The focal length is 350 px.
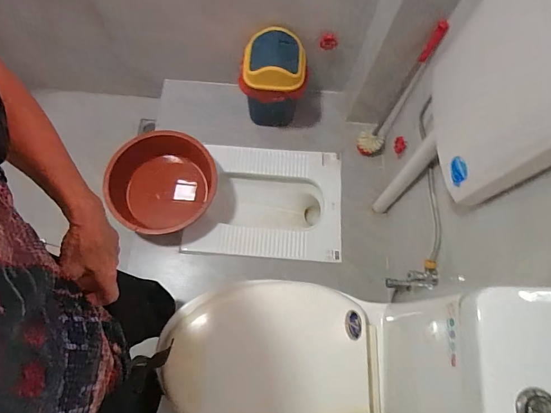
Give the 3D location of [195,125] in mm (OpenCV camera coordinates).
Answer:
(-351, -359, 1549)

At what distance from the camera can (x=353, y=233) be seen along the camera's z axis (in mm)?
1330

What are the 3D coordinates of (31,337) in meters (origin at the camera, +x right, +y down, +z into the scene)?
(-0.174, 0.094, 0.246)

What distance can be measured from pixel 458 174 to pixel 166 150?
98.5 centimetres

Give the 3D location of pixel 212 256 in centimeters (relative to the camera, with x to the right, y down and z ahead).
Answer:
(-22.6, 18.0, 126.4)

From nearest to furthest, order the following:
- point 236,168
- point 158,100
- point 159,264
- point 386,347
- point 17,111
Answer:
1. point 17,111
2. point 386,347
3. point 159,264
4. point 236,168
5. point 158,100

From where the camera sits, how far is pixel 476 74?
0.950 meters

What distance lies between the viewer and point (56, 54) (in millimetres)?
1358

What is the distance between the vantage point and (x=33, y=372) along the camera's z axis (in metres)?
0.239

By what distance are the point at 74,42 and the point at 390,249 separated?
1403 millimetres

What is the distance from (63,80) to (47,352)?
1563 millimetres

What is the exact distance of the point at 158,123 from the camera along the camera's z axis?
61.35 inches

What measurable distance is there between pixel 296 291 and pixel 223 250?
52.7 cm

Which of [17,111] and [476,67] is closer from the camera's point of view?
[17,111]

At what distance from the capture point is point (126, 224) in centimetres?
117.0

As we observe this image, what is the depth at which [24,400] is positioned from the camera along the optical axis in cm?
22.7

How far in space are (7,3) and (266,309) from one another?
4.267ft

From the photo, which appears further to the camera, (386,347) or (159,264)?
(159,264)

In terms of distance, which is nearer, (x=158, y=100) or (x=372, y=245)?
(x=372, y=245)

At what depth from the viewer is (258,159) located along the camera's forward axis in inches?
55.39

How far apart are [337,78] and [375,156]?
0.344 m

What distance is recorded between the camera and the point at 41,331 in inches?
10.18

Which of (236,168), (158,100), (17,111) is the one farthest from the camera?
(158,100)
